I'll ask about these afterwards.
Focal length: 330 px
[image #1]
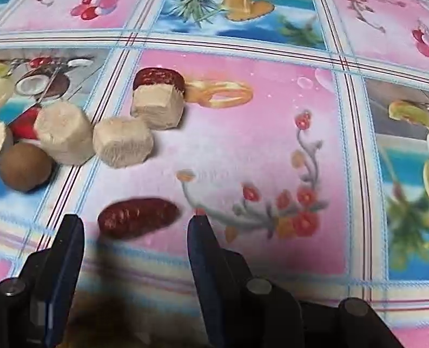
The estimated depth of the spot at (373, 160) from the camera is 16.5 cm.
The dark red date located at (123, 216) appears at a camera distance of 12.9 cm.
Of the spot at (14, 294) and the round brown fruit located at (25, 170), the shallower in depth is the spot at (14, 294).
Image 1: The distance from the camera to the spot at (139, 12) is 22.6 cm.
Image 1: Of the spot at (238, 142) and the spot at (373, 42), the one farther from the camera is the spot at (373, 42).
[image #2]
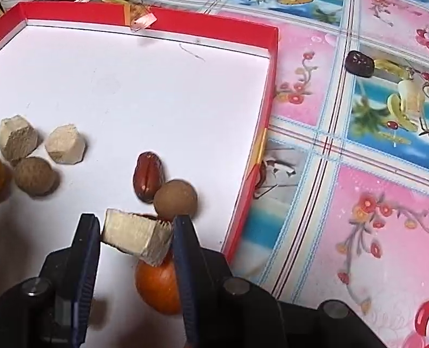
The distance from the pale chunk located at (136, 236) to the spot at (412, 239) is 15.6 cm.
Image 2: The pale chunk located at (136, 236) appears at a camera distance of 11.1 cm.
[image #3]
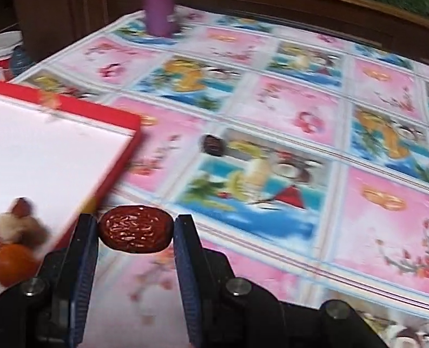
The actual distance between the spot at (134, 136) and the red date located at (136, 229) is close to 20.9 cm.
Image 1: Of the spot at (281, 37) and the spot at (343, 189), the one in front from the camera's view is the spot at (343, 189).
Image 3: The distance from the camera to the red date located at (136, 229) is 11.7 cm.
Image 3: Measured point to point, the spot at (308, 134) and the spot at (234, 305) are 32.5 cm apart.
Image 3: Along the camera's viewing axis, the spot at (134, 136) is 31.2 cm out.
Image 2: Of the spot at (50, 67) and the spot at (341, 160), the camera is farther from the spot at (50, 67).
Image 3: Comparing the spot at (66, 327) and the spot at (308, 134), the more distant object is the spot at (308, 134).
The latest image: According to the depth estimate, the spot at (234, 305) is 8.1 cm from the camera.
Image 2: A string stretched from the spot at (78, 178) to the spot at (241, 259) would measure 10.2 cm.
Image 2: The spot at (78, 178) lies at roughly 18.2 cm from the camera.
